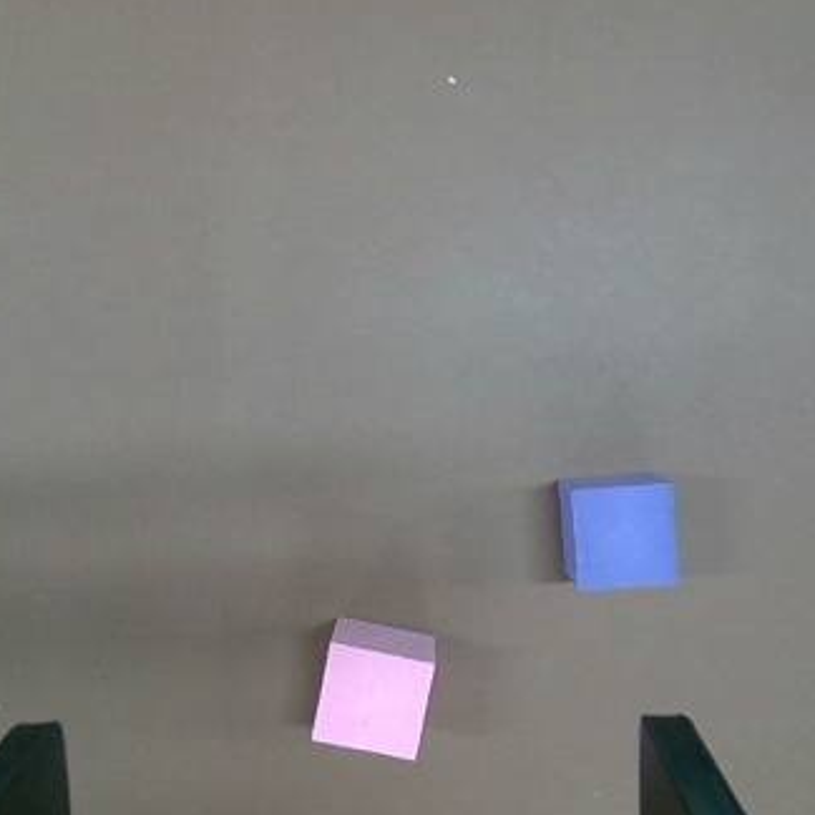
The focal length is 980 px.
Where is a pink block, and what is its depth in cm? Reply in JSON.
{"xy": [381, 667], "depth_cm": 57.2}
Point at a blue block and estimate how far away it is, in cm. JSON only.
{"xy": [622, 542], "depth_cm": 56.4}
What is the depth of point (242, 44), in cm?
62.1
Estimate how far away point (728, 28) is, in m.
0.62
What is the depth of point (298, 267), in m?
0.62
